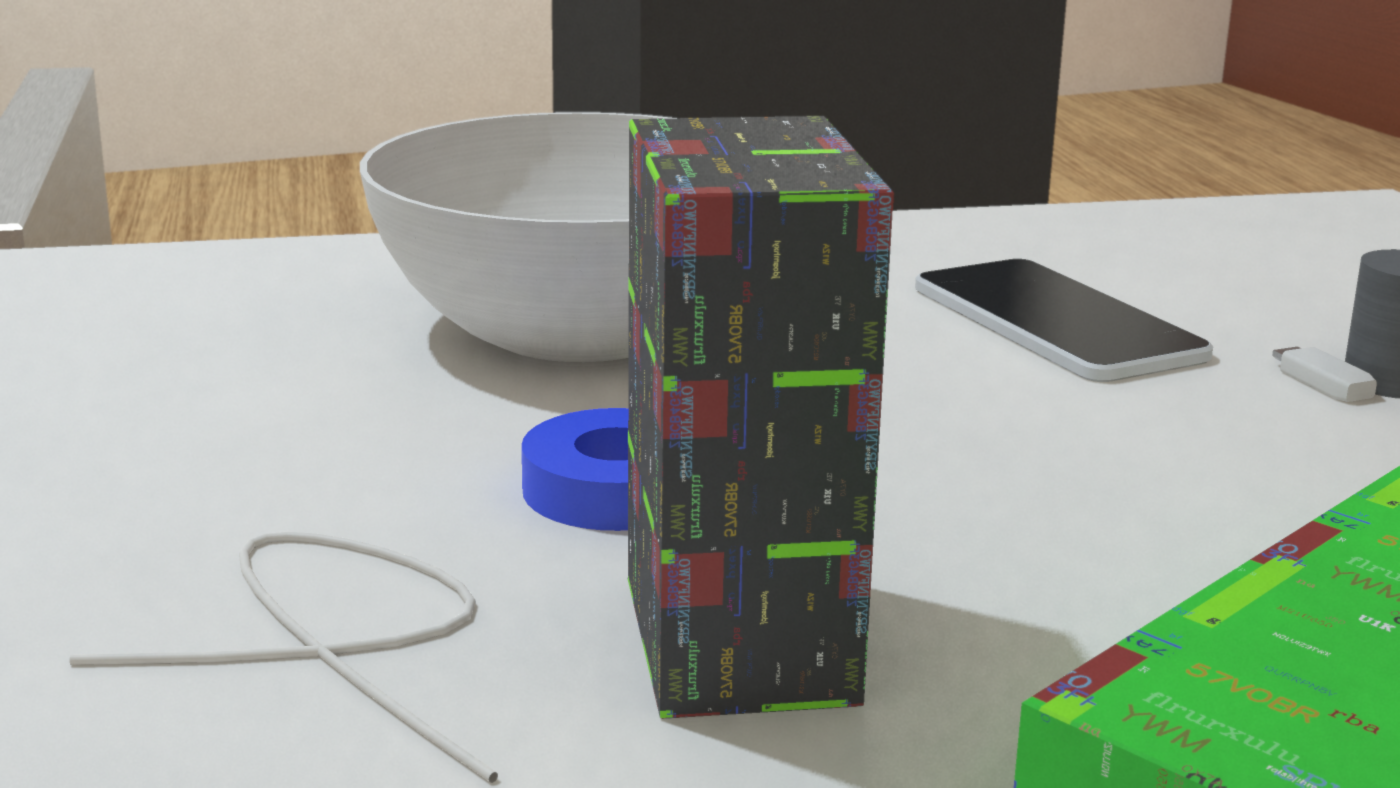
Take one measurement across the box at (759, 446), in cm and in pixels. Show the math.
Actual size ≈ 18.0 cm
Edge pixels: (758, 712), (761, 117)
Size in pixels = √((761 - 758)² + (712 - 117)²) = 595 px
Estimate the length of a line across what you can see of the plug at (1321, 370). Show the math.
Actual size ≈ 4.8 cm
Edge pixels: (1277, 349), (1373, 396)
Size in pixels = √((1373 - 1277)² + (396 - 349)²) = 107 px
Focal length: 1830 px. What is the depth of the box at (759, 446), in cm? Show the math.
Depth = focal length × actual size / size in pixels = 1830 × 18.0 / 595 = 55.4 cm
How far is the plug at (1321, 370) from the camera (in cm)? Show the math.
Depth = focal length × actual size / size in pixels = 1830 × 4.8 / 107 = 82.1 cm
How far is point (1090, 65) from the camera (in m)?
4.666
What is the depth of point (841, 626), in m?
0.538
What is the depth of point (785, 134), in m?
0.548
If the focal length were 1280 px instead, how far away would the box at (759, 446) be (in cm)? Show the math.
Depth = focal length × actual size / size in pixels = 1280 × 18.0 / 595 = 38.7 cm
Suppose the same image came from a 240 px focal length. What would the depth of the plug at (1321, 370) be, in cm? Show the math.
Depth = focal length × actual size / size in pixels = 240 × 4.8 / 107 = 10.8 cm
